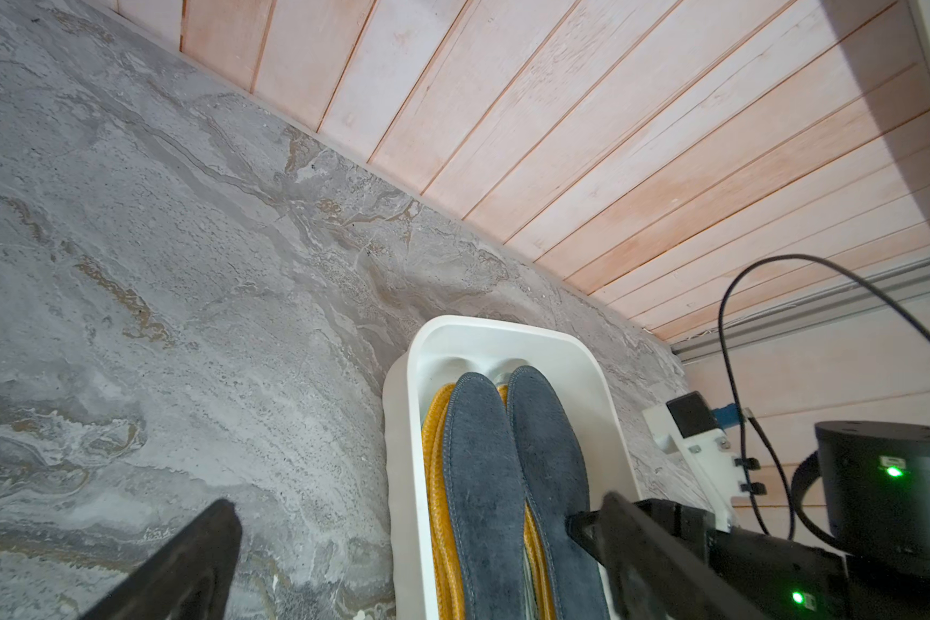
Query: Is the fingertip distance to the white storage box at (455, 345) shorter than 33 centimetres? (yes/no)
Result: yes
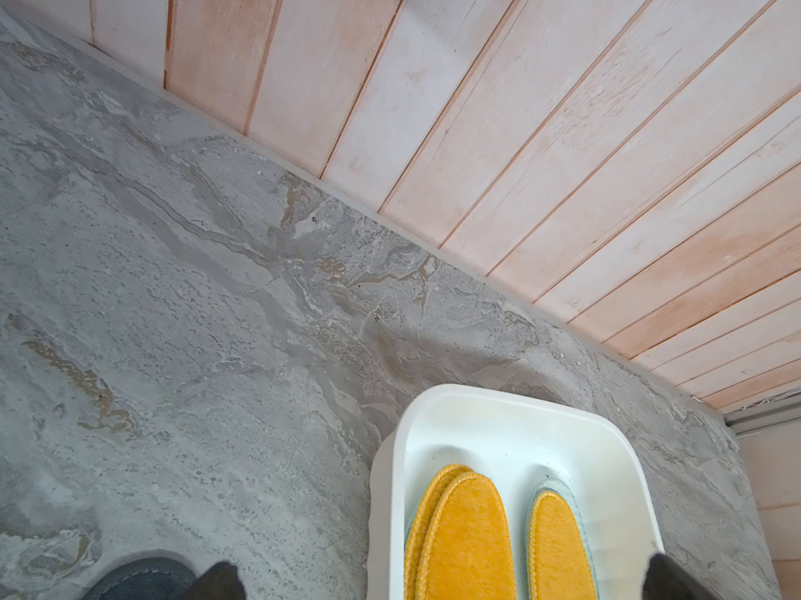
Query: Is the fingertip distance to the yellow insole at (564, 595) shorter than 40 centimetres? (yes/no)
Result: yes
